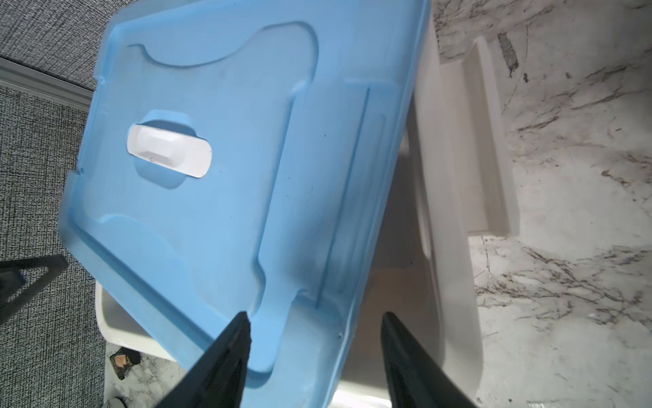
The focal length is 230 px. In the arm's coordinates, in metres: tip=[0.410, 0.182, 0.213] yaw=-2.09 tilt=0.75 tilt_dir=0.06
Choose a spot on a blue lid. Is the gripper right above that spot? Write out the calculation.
Blue lid: at (282, 80)
Going straight down, the gripper lands at: (324, 317)
Gap right in the image ≈ -0.023 m
Gap up in the image ≈ 0.115 m
Image right, in the arm's axes = (cos(yaw), sin(yaw)) = (cos(-2.09), sin(-2.09)) = (-0.496, -0.868)
Image up, in the arm's axes = (-sin(yaw), cos(yaw)) = (0.868, -0.496)
Move = gap right * image right + gap up * image up = -0.023 * (-0.496, -0.868) + 0.115 * (0.868, -0.496) = (0.111, -0.037) m
Target = tip + move = (0.410, 0.182) + (0.111, -0.037) = (0.521, 0.145) m
Length of the move = sqrt(0.111^2 + (-0.037)^2) = 0.117 m
Lined up (within 0.02 m)? 0.117 >= 0.02, so no
